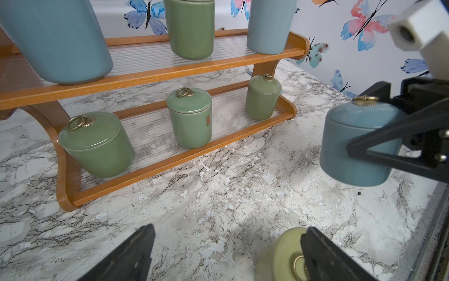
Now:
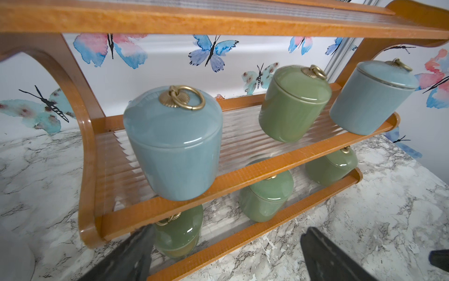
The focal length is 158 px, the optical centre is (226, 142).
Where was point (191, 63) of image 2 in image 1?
[129, 26]
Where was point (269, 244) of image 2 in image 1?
[204, 167]
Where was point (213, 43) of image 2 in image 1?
[148, 4]
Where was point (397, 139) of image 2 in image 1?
[342, 88]
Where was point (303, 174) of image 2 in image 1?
[244, 116]
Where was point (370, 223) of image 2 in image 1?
[303, 147]
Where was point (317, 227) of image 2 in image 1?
[252, 152]
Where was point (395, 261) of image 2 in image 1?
[322, 171]
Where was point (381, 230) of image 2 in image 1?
[313, 151]
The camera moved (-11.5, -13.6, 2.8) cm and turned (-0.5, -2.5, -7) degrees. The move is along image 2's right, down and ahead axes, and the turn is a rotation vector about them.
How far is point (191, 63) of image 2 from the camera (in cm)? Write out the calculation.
Match in image 1: (129, 26)
Lens distortion: small, but non-square pixels can throw off triangulation
Depth by eye ≈ 40.0 cm
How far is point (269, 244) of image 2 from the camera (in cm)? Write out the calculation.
Match in image 1: (204, 167)
Lens distortion: small, but non-square pixels can throw off triangulation
Depth by eye ≈ 29.1 cm
